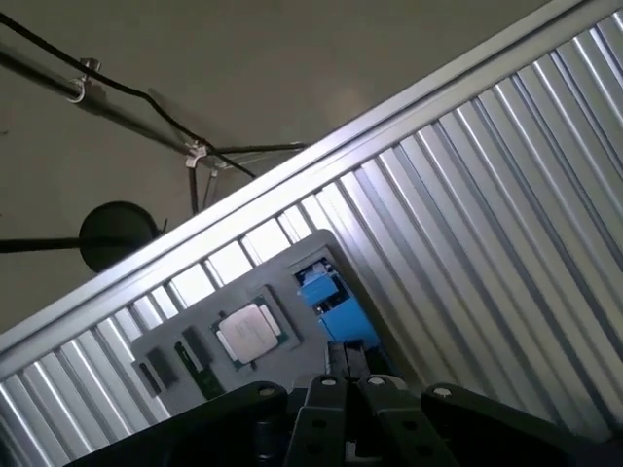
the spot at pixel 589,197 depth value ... 34.3 cm
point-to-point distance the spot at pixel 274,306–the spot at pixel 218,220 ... 9.2 cm
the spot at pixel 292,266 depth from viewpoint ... 32.9 cm
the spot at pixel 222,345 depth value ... 33.1 cm
